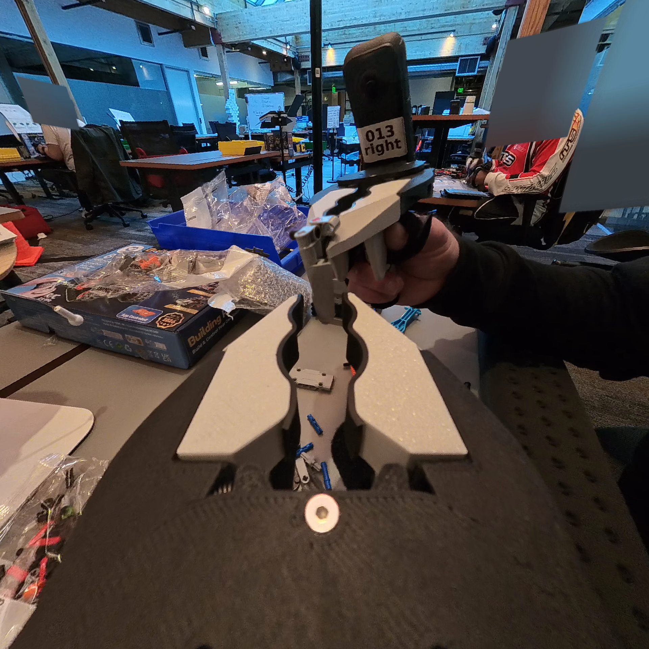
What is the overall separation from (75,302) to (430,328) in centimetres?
50.3

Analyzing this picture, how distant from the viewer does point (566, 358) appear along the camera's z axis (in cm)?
30.6

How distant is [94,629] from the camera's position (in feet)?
0.123

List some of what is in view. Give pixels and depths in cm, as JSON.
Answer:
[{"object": "grey plate", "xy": [313, 379], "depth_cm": 32.3}, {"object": "blue toy box", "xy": [106, 315], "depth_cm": 34.2}]

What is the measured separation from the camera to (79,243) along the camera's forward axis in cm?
281.4

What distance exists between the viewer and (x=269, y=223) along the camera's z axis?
586 millimetres

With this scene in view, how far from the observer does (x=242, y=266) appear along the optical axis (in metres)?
0.389

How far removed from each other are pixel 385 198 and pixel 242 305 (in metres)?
0.266

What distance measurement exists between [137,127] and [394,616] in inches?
142.51

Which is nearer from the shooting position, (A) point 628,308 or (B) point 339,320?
(A) point 628,308

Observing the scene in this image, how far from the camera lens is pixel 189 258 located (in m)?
0.410

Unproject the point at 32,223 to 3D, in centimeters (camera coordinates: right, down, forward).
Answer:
(-307.9, -106.9, 287.6)

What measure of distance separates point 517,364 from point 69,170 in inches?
164.01

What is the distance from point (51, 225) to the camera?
331.7 centimetres

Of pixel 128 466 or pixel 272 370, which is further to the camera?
pixel 272 370

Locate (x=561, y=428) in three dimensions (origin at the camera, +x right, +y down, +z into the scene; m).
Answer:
(0.222, 0.097, 0.255)

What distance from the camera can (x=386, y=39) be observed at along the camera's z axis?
18.5 centimetres

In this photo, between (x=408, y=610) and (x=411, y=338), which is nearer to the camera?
(x=408, y=610)
